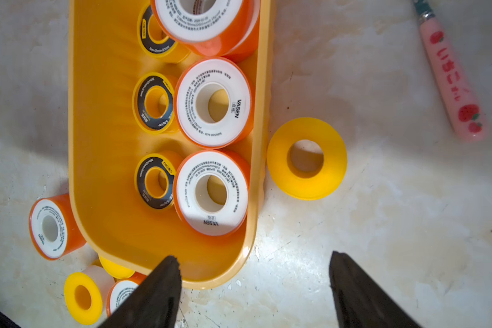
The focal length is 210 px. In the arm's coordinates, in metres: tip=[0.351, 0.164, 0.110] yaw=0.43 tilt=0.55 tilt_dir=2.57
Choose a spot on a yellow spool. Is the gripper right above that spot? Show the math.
Yellow spool: pixel (307, 158)
Where the gripper would land: (291, 207)
Error right in the image ≈ 0.013 m
Error up in the image ≈ 0.041 m
Image right, in the arm's axes = (cos(yaw), sin(yaw)) = (cos(0.43), sin(0.43)) = (0.909, 0.417)
Image up, in the arm's axes = (-sin(yaw), cos(yaw)) = (-0.417, 0.909)
Move = error right × image right + error up × image up = 0.013 × (0.909, 0.417) + 0.041 × (-0.417, 0.909) = (-0.005, 0.043) m
Goal = tip + move = (0.351, 0.164) + (-0.005, 0.043) = (0.346, 0.207) m
Length of the move = √((-0.005)² + 0.043²) = 0.043 m
Lined up (within 0.02 m)? 0.043 ≥ 0.02, so no
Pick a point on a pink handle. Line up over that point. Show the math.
Pink handle: pixel (450, 95)
Where the gripper would land: (291, 207)
Error right in the image ≈ 0.108 m
Error up in the image ≈ 0.085 m
Image right, in the arm's axes = (cos(yaw), sin(yaw)) = (cos(0.43), sin(0.43)) = (0.909, 0.417)
Image up, in the arm's axes = (-sin(yaw), cos(yaw)) = (-0.417, 0.909)
Move = error right × image right + error up × image up = 0.108 × (0.909, 0.417) + 0.085 × (-0.417, 0.909) = (0.063, 0.122) m
Goal = tip + move = (0.351, 0.164) + (0.063, 0.122) = (0.414, 0.286) m
Length of the move = √(0.063² + 0.122²) = 0.137 m
Already lined up (within 0.02 m)? 0.137 ≥ 0.02, so no
